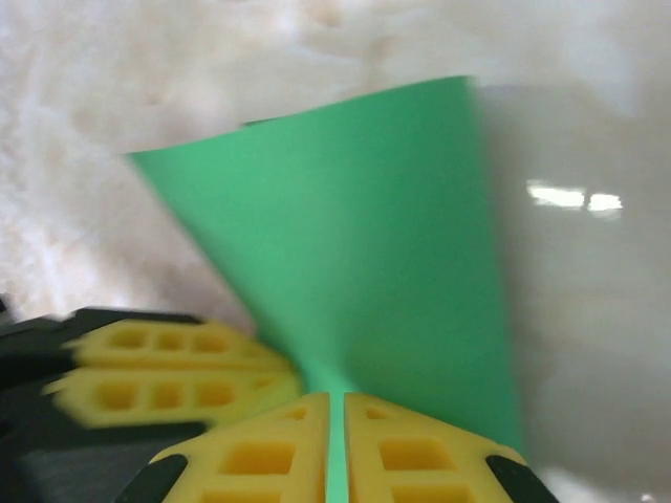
Input: Is the point at [370, 215] located more distant from the camera compared to the point at [576, 49]?
Output: yes
Input: Is the point at [527, 452] located more distant from the camera compared to the point at [432, 449]?
Output: yes
Input: Report the point-to-point distance between the point at [504, 75] and the point at [499, 131]. No need to be exact. Tell me briefly.
Output: Looks like 11 millimeters.
Input: How far apart are the point at [576, 49] and the point at [527, 452] in real space, point to point? No need to be exact. Answer in a sentence.
Output: It comes to 84 millimeters.
Input: Are the camera and the point at [668, 180] less than 100 millimeters apart?
Output: yes
Input: The point at [499, 131] is how far from the camera? No need to be exact. Tell me briefly.
Output: 86 millimeters.
Input: Quick one: depth of the point at [504, 75]? No need to be exact. Answer in a sentence.
Output: I'd say 83 millimeters.
